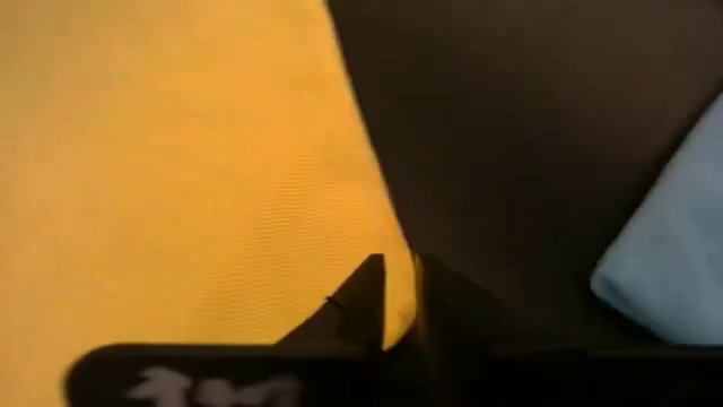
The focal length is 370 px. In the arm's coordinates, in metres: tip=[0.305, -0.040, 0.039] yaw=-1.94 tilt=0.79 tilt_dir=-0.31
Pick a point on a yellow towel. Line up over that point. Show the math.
Yellow towel: at (197, 208)
Spot straight below the gripper: (394, 299)
Offset right in the image: about -0.092 m
Offset up in the image: about 0.042 m
Image right, in the arm's axes = (cos(yaw), sin(yaw)) = (cos(-1.94), sin(-1.94)) = (-0.361, -0.933)
Image up, in the arm's axes = (-sin(yaw), cos(yaw)) = (0.933, -0.361)
Move = offset right * image right + offset up * image up = -0.092 * (-0.361, -0.933) + 0.042 * (0.933, -0.361) = (0.072, 0.071) m
Goal = tip + move = (0.305, -0.040) + (0.072, 0.071) = (0.377, 0.031) m
Distance to move = sqrt(0.072^2 + 0.071^2) = 0.101 m
Lined up before the move (within 0.02 m)? 0.101 >= 0.02, so no
